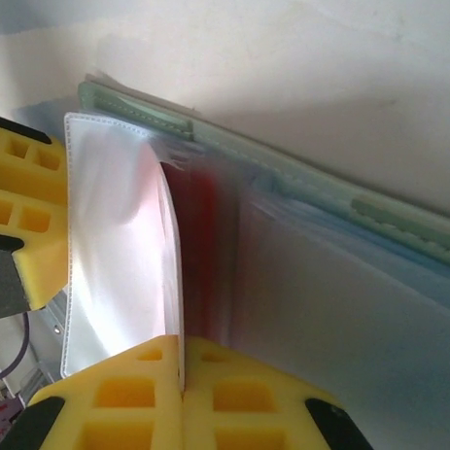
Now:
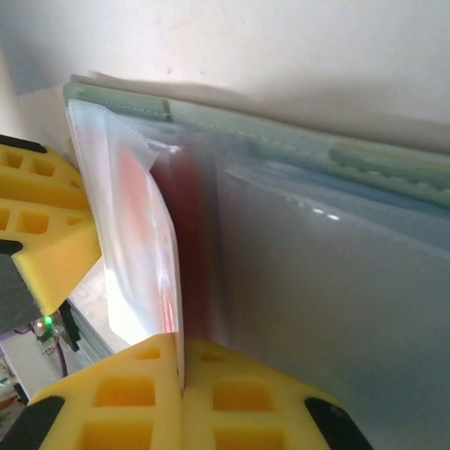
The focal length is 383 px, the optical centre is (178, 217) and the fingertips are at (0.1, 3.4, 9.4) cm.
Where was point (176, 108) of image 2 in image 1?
[200, 129]
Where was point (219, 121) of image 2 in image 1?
[243, 149]
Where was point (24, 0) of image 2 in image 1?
out of view
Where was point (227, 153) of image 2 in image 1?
[251, 182]
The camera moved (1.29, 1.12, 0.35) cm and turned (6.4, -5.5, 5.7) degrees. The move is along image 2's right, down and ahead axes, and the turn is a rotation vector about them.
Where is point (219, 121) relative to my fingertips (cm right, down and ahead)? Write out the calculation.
Match in image 1: (243, 149)
Lens distortion: small
With the camera's turn undone = (243, 149) rotated by (-6.4, 5.5, -5.7) degrees = (275, 184)
Disparity in y = 184 - 121 = 63 px
Pixels from centre = 184 - 217 = -33 px
Depth = (focal length · move down - pixels from centre · move ahead) / disparity = (383 · 1.12 - (-33) · 0.35) / 63 = (428.96 - (-11.55)) / 63 = 440.51 / 63 = 7.0 cm
Right of the camera = (x - centre x) · depth / focal length = (219 - 178) · 7.0 / 383 = 0.7 cm
Down from the camera = (y - centre y) · depth / focal length = (121 - 217) · 7.0 / 383 = -1.8 cm
Offset = (right, down, depth) - fingertips = (0.7, -1.8, 7.0) - (0.1, 3.4, 9.4) = (0.6, -5.2, -2.4) cm
Is that point where the fingertips would close? no
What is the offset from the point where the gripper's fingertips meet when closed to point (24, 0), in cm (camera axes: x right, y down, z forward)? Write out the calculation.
Match in image 1: out of view, so can't triangulate
Depth by eye ≈ 13.2 cm
Right of the camera ≈ -5.4 cm
Down from the camera ≈ -7.6 cm
Offset = (right, down, depth) - fingertips = (-5.4, -7.6, 13.2) - (0.1, 3.4, 9.4) = (-5.5, -11.0, 3.8) cm
Is that point where the fingertips would close? no
